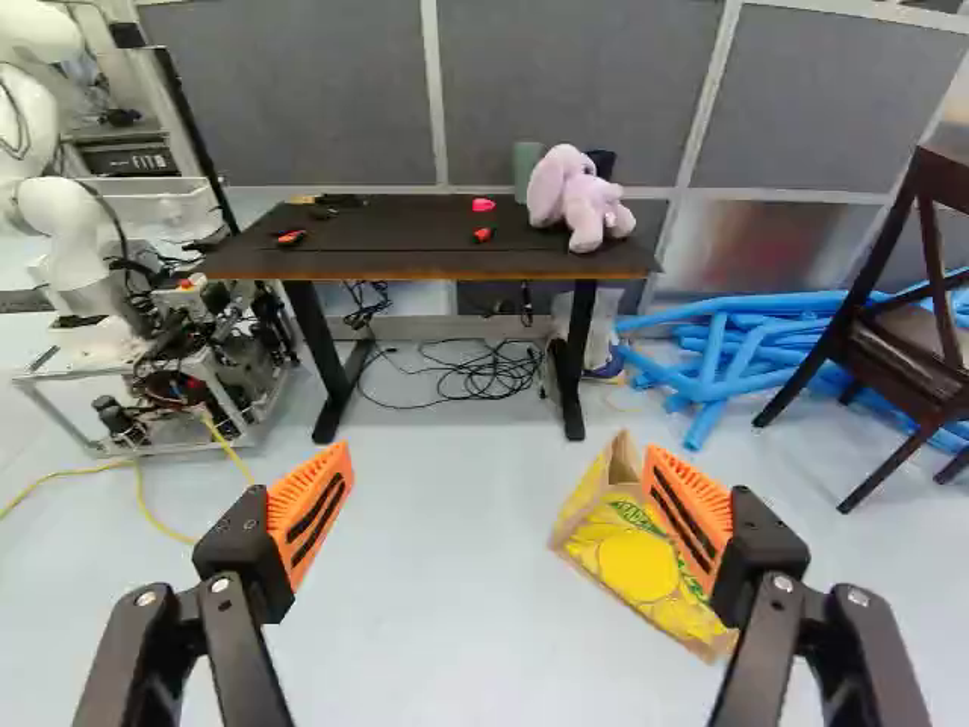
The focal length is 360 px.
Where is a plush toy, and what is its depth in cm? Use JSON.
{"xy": [567, 190], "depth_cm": 93.7}
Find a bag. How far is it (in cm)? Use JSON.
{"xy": [607, 533], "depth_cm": 89.6}
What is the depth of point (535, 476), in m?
1.194
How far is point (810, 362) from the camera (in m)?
1.155
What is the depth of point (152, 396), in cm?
112.9
